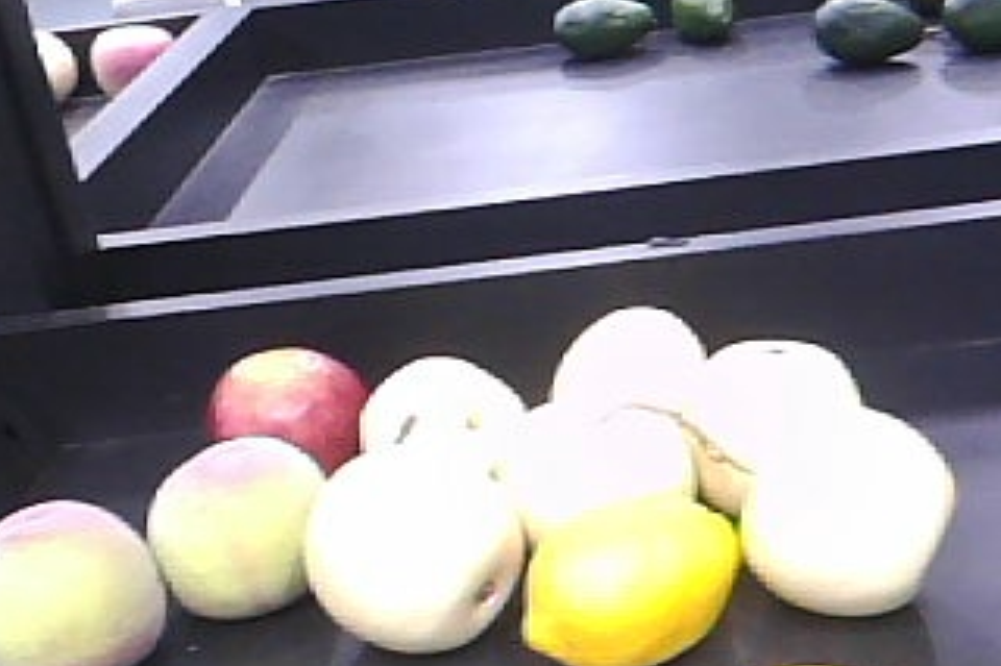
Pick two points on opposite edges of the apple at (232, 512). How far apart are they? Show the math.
True size ~ 8.1 cm
Edges: (215, 618), (245, 436)
Size in the image = sqrt((245 - 215)**2 + (618 - 436)**2) = 184 px
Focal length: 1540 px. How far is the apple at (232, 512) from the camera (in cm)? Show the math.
Depth = focal length * true size / size in the image = 1540 * 8.1 / 184 = 67.8 cm
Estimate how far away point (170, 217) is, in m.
1.201
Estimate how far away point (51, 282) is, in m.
0.870
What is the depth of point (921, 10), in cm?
149.6
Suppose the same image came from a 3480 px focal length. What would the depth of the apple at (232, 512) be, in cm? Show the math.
Depth = focal length * true size / size in the image = 3480 * 8.1 / 184 = 153.2 cm
